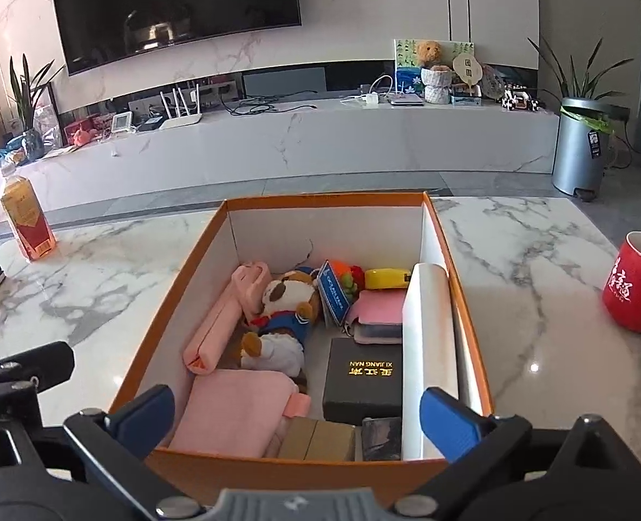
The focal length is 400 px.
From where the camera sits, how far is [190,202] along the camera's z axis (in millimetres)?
1738

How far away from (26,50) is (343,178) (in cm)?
195.2

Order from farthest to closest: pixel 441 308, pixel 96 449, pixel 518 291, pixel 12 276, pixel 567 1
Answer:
1. pixel 567 1
2. pixel 12 276
3. pixel 518 291
4. pixel 441 308
5. pixel 96 449

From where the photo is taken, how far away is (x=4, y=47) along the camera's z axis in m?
1.574

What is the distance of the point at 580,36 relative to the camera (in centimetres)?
159.6

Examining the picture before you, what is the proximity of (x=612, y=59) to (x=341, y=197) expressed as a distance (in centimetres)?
232.4

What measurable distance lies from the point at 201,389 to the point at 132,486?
26.0 centimetres

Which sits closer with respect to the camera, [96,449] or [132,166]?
[96,449]

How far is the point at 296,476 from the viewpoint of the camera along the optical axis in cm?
17.4

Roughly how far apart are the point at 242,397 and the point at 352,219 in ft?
0.721

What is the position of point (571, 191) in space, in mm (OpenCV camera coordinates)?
(1145, -332, 1574)

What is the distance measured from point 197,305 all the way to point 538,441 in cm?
31.1

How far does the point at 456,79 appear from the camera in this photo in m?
1.730

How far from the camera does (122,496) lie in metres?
0.056

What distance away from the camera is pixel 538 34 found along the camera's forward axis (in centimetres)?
160.4

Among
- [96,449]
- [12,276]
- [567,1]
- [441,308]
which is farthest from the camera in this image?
[567,1]

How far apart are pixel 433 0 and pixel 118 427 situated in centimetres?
200.3

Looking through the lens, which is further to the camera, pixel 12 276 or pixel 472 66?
pixel 472 66

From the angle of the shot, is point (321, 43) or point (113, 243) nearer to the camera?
point (113, 243)

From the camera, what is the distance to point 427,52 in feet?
5.525

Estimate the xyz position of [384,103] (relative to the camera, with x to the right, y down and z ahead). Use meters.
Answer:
(0.292, -0.708, 1.715)

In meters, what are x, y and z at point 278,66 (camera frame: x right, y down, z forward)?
(-0.197, -0.952, 1.815)

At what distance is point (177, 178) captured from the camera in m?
1.856
